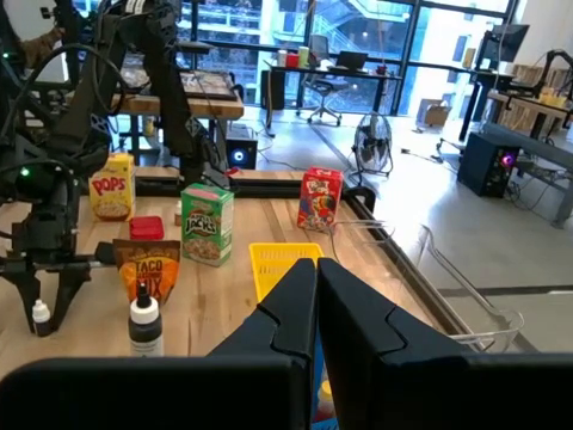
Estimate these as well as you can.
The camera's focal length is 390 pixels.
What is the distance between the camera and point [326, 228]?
771 mm.
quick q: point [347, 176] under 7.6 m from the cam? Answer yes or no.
Yes.
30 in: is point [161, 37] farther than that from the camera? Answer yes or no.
No.
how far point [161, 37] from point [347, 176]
2653 mm.
